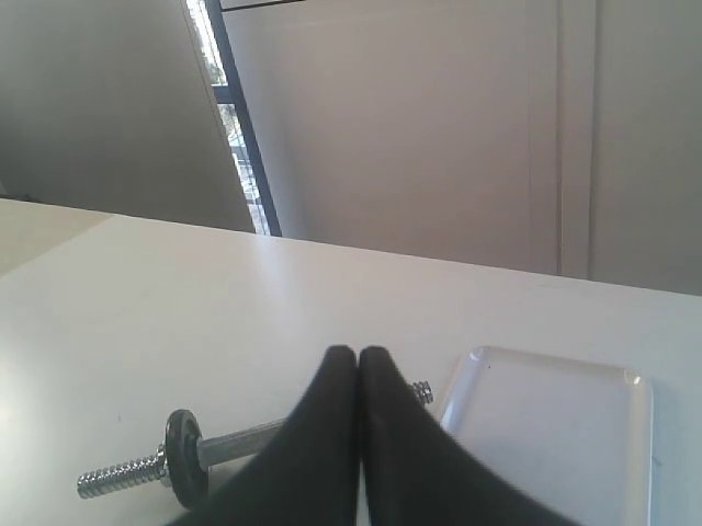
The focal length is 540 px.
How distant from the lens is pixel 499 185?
1152 millimetres

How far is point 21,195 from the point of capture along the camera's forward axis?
209.2 cm

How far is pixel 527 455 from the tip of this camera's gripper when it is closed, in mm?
462

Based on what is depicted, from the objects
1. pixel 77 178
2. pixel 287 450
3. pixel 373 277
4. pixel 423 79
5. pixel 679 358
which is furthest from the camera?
pixel 77 178

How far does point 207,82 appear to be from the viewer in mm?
1352

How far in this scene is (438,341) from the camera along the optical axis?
0.675m

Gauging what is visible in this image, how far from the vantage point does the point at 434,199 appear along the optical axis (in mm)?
1251

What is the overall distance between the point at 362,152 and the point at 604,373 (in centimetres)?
81.7

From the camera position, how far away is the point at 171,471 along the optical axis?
0.501 m

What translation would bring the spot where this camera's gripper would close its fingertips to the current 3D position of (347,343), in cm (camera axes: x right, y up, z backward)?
(-0.4, -10.4, -58.0)

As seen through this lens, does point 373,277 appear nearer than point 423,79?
Yes

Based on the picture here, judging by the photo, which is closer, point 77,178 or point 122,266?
point 122,266

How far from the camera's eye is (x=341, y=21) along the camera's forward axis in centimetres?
115.1

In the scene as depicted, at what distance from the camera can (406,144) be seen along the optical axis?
1.215m

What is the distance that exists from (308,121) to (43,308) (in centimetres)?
70.5

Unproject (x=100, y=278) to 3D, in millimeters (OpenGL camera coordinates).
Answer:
(-447, -72, -974)

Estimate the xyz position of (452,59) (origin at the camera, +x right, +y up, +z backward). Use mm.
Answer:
(201, 355, -1074)

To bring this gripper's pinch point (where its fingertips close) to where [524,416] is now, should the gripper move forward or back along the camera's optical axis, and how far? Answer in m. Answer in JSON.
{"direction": "forward", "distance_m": 0.434}

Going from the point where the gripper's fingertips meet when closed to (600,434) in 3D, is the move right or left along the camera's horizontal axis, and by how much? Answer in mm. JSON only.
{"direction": "right", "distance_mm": 240}

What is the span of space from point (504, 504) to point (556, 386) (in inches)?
22.50

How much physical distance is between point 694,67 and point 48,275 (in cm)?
117.7

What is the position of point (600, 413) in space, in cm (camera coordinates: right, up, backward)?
(24.9, -17.5, -54.4)

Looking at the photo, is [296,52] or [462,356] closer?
[462,356]

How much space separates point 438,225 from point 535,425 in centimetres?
77.0

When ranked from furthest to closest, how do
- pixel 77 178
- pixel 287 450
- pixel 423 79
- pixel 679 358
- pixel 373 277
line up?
pixel 77 178 → pixel 423 79 → pixel 373 277 → pixel 679 358 → pixel 287 450

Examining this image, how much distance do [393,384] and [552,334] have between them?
0.613 meters

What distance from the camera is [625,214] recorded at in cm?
104.7
